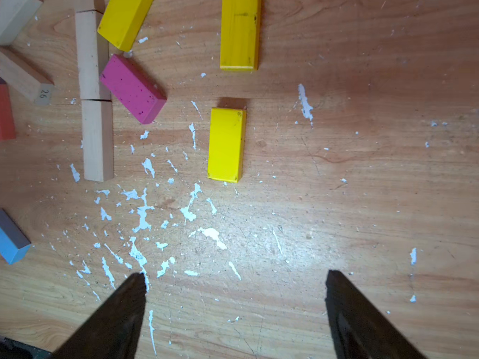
Query: Versus the magenta block located at (137, 94), is the small yellow block located at (228, 120) further right or further left in the image?
Result: Right.
Query: If the fingers spread to 1 centimeter, is the small yellow block located at (228, 120) narrow enough for them?
Result: No.
